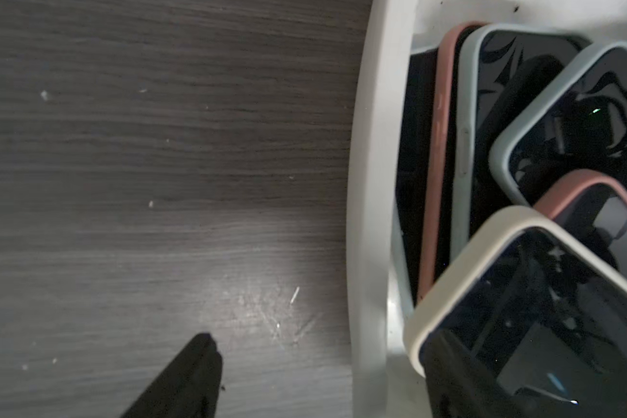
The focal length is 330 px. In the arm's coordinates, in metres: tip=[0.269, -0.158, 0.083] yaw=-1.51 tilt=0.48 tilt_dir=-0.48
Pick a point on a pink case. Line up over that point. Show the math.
Pink case: at (555, 206)
Spot straight below the gripper: (279, 269)
Offset right in the image ≈ 0.087 m
Offset up in the image ≈ 0.037 m
Image right, in the arm's axes = (cos(yaw), sin(yaw)) = (cos(-1.51), sin(-1.51)) = (0.061, -0.998)
Image up, in the arm's axes = (-sin(yaw), cos(yaw)) = (0.998, 0.061)
Move = offset right * image right + offset up * image up = 0.087 * (0.061, -0.998) + 0.037 * (0.998, 0.061) = (0.042, -0.085) m
Target = tip + move = (0.269, -0.158) + (0.042, -0.085) = (0.311, -0.243) m
Length of the move = sqrt(0.042^2 + (-0.085)^2) = 0.095 m
Lined up to begin with (within 0.02 m)? 0.095 >= 0.02, so no
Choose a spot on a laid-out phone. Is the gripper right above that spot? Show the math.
Laid-out phone: at (600, 123)
Spot straight below the gripper: (279, 269)
Offset right in the image ≈ 0.120 m
Offset up in the image ≈ 0.066 m
Image right, in the arm's axes = (cos(yaw), sin(yaw)) = (cos(-1.51), sin(-1.51)) = (0.061, -0.998)
Image up, in the arm's axes = (-sin(yaw), cos(yaw)) = (0.998, 0.061)
Move = offset right * image right + offset up * image up = 0.120 * (0.061, -0.998) + 0.066 * (0.998, 0.061) = (0.073, -0.116) m
Target = tip + move = (0.269, -0.158) + (0.073, -0.116) = (0.342, -0.274) m
Length of the move = sqrt(0.073^2 + (-0.116)^2) = 0.137 m
Lined up (within 0.02 m)? 0.137 >= 0.02, so no
